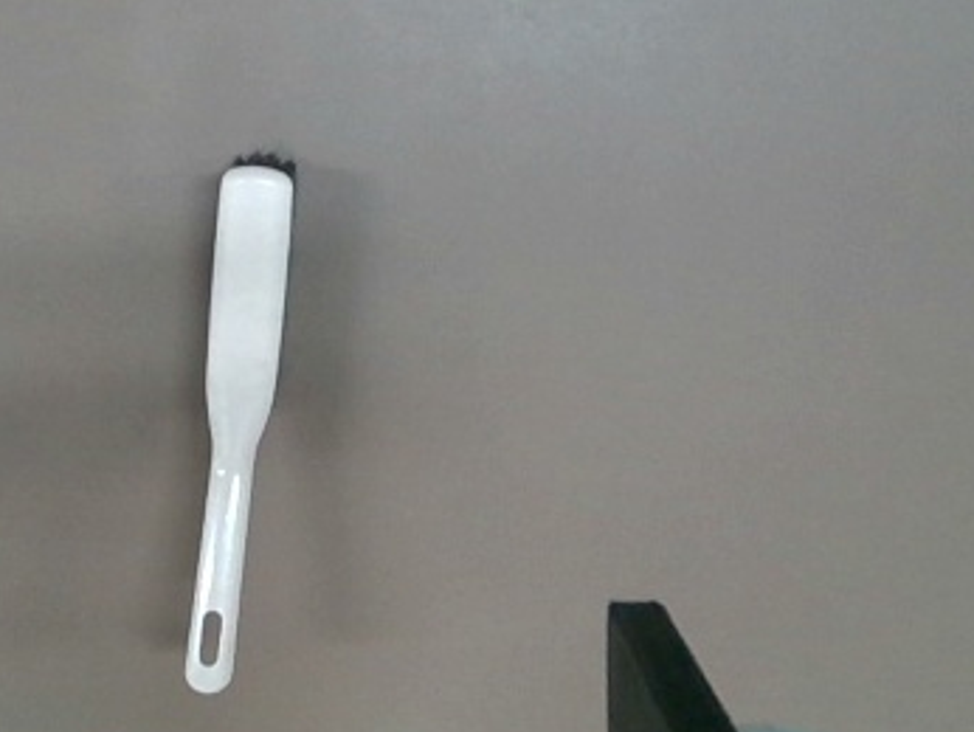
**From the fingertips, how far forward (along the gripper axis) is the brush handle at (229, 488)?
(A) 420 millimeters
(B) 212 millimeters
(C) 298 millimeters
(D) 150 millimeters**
A

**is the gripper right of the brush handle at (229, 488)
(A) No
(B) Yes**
B

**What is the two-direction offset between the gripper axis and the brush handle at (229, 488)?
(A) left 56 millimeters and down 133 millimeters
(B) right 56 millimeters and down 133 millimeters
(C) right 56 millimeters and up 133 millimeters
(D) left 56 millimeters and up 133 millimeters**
A

